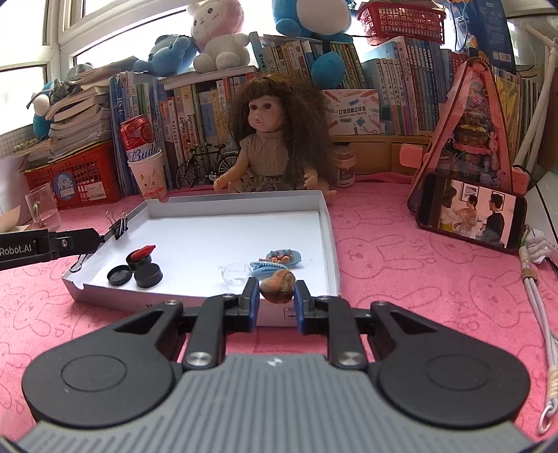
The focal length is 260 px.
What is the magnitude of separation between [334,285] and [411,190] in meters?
0.243

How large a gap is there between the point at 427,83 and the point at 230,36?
0.464 metres

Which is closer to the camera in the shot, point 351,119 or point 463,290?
point 463,290

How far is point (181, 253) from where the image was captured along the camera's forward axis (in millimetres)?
317

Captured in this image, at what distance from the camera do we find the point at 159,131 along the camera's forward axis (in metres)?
0.525

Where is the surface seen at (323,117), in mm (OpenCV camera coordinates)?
(80, -174, 406)

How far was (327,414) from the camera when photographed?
0.039m

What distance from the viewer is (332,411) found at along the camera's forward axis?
0.130 ft

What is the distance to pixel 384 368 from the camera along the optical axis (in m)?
0.050

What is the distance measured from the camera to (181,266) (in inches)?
11.54

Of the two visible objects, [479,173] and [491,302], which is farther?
[479,173]

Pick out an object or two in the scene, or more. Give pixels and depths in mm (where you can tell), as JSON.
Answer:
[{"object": "black lid", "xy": [120, 275], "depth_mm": 270}, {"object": "phone", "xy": [470, 217], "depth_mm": 280}, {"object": "black round jar", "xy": [148, 274], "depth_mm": 262}, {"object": "blue hair clip", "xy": [266, 268]}, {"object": "clear tiny cup", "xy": [235, 274]}, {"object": "small blue plate", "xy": [284, 256], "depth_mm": 278}]

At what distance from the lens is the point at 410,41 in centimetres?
41.5

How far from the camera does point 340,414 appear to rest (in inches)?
1.52

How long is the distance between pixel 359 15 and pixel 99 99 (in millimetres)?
659

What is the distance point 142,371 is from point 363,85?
2.000ft

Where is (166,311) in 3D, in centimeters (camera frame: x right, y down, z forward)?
(-3.7, 3.0, 7.9)
